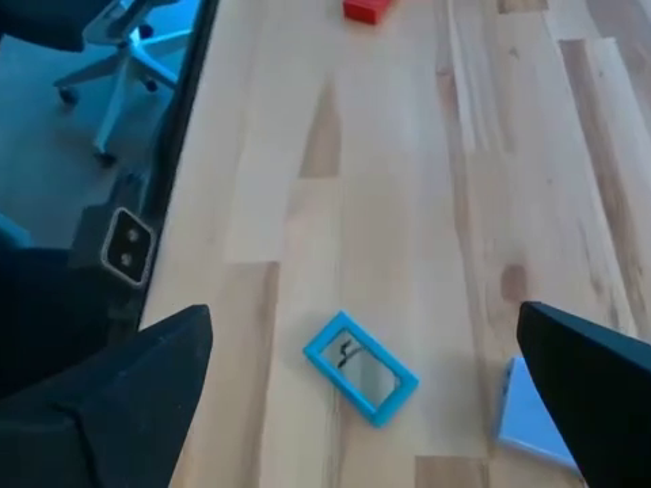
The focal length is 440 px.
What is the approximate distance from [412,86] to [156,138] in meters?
0.222

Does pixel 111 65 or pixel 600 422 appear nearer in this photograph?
pixel 600 422

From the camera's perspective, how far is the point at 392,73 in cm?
37.4

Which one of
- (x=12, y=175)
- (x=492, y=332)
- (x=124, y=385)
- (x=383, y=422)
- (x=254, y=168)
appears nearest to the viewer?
(x=124, y=385)

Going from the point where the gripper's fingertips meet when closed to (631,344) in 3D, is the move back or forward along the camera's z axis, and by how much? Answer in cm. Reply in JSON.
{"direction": "back", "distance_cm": 2.9}

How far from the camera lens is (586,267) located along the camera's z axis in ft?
0.905

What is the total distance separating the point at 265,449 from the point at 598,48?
39.6 cm

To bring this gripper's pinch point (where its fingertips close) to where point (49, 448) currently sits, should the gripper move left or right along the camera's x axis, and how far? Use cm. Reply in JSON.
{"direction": "left", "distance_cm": 4.6}

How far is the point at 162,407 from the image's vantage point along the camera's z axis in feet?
0.265

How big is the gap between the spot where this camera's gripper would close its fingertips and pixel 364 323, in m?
0.176

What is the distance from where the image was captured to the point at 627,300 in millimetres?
263

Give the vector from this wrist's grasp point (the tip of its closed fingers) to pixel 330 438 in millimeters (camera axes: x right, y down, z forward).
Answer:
(-10, 94, 145)

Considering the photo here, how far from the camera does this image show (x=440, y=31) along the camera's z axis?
15.32 inches

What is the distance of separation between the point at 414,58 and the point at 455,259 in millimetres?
192

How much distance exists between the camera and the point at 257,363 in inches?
11.03

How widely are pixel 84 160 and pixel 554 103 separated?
153.5 centimetres

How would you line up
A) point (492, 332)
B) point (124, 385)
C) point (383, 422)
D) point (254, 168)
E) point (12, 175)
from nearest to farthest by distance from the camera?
point (124, 385) < point (383, 422) < point (492, 332) < point (254, 168) < point (12, 175)

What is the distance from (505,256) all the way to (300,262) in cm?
13.7

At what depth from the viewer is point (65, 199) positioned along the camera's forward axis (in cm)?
142.8

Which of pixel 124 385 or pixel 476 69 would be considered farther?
pixel 476 69

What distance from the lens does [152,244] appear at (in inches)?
12.57

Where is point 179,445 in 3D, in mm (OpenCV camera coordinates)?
(-30, 41, 90)

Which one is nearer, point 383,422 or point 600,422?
point 600,422

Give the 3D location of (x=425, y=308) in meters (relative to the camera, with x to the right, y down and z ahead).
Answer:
(0.064, 0.041, 0.280)

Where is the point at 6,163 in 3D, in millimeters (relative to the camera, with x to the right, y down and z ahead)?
(-1129, -285, 1560)

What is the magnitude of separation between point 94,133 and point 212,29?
4.344 ft

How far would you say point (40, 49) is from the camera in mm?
1827
